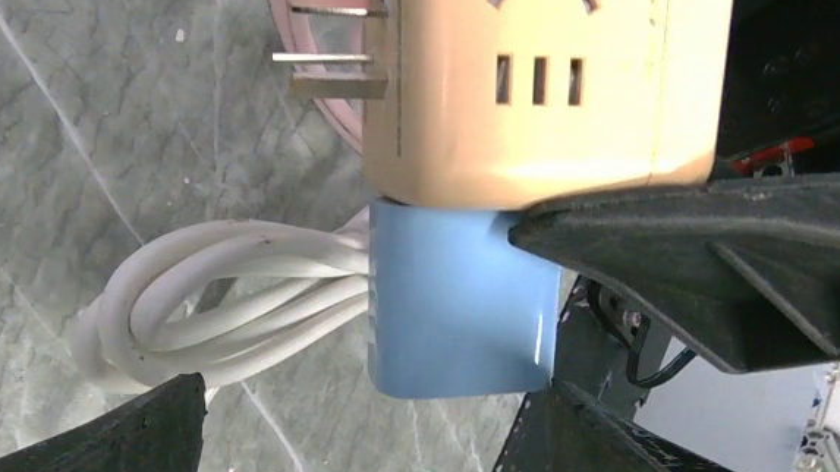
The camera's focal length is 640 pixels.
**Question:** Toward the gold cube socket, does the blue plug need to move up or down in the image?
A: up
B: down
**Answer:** A

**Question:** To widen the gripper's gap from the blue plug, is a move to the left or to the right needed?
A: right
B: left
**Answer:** B

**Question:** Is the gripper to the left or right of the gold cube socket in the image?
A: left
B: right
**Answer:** A

